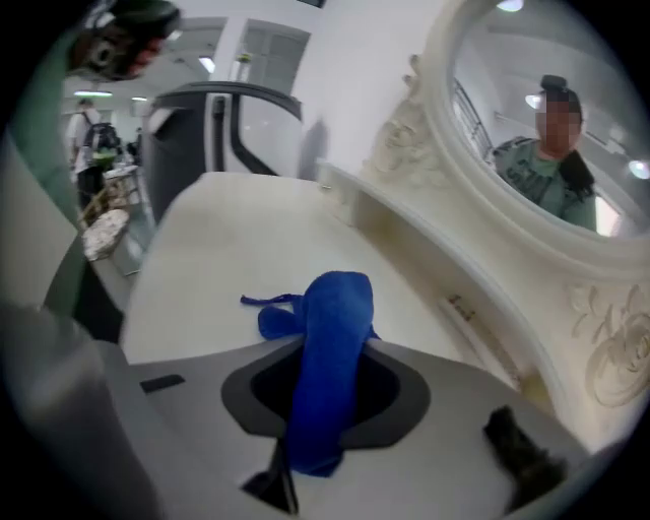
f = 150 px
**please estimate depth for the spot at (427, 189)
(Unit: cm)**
Roughly 23.5 cm.

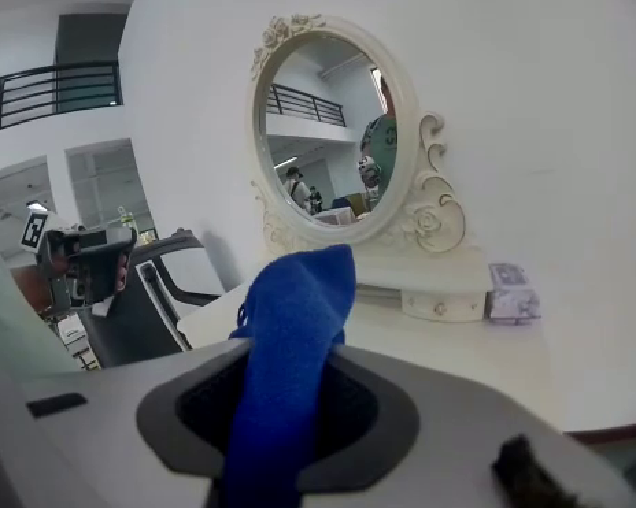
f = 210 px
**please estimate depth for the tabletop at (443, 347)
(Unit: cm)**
Roughly 35.6 cm.

